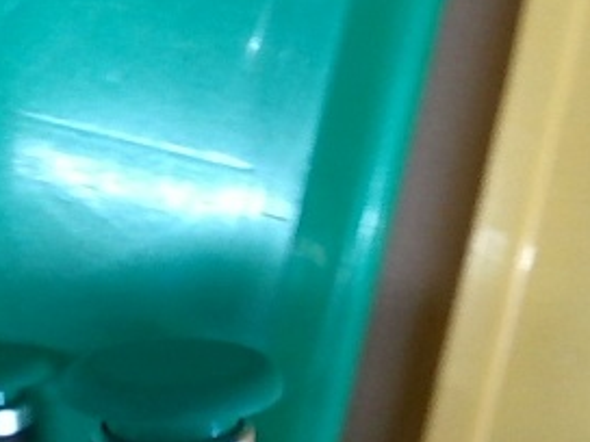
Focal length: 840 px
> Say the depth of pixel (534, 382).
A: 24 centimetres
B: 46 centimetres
A
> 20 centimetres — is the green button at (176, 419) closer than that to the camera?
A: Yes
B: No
A
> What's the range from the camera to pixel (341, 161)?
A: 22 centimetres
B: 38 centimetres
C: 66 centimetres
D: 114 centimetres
A
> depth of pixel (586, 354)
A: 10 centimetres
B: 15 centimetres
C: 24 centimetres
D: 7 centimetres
C
